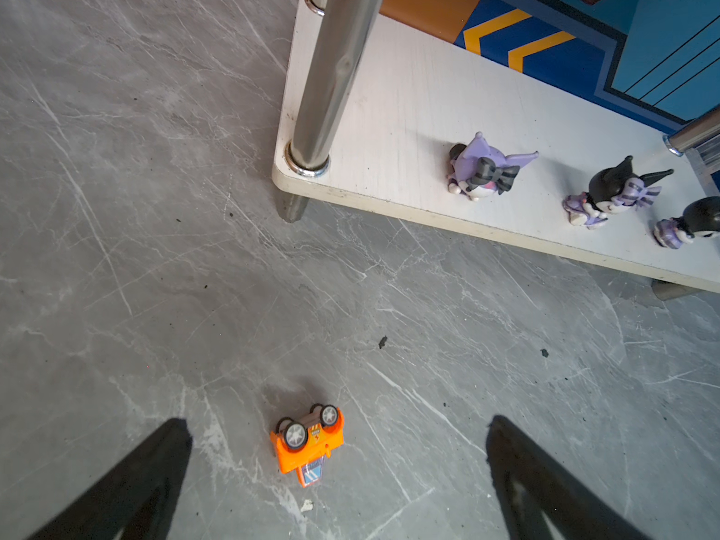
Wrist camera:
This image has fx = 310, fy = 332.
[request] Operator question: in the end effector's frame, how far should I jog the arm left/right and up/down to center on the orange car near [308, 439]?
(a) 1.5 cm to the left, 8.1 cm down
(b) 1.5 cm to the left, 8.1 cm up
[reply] (a) 1.5 cm to the left, 8.1 cm down
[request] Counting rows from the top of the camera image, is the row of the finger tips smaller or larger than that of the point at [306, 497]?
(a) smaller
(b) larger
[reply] (a) smaller
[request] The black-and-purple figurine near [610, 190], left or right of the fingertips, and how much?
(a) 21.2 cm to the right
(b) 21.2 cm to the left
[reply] (a) 21.2 cm to the right
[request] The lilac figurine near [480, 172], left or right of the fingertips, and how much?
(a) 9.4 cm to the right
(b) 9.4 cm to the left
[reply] (a) 9.4 cm to the right
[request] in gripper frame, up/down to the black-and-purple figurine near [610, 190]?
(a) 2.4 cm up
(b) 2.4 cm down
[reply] (a) 2.4 cm up
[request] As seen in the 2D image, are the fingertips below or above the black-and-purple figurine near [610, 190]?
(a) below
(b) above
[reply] (a) below
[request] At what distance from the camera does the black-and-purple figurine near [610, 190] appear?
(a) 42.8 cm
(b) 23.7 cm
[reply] (b) 23.7 cm
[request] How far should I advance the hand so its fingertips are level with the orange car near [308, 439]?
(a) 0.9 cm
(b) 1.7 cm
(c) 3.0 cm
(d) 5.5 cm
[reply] (d) 5.5 cm
